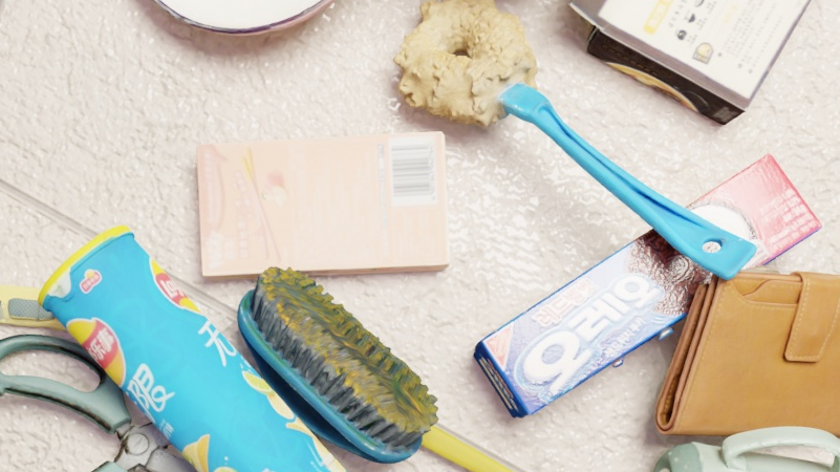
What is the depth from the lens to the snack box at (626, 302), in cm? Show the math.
Edge pixels: (494, 390), (797, 190)
Real span parallel to the image plane ≈ 22.2 cm
Span in pixels = √((797 − 494)² + (390 − 190)²) = 363 px
Focal length ≈ 960 px
Depth = focal length × real span ÷ span in pixels = 960 × 22.2 ÷ 363 = 58.7 cm
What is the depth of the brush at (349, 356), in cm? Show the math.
Edge pixels: (244, 295), (415, 451)
Real span parallel to the image plane ≈ 14.2 cm
Span in pixels = √((415 − 244)² + (451 − 295)²) = 231 px
Depth = focal length × real span ÷ span in pixels = 960 × 14.2 ÷ 231 = 59.0 cm
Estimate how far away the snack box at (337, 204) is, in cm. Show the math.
Edge pixels: (197, 208), (444, 198)
Real span parallel to the image plane ≈ 15.7 cm
Span in pixels = √((444 − 197)² + (208 − 198)²) = 247 px
Depth = focal length × real span ÷ span in pixels = 960 × 15.7 ÷ 247 = 61.0 cm
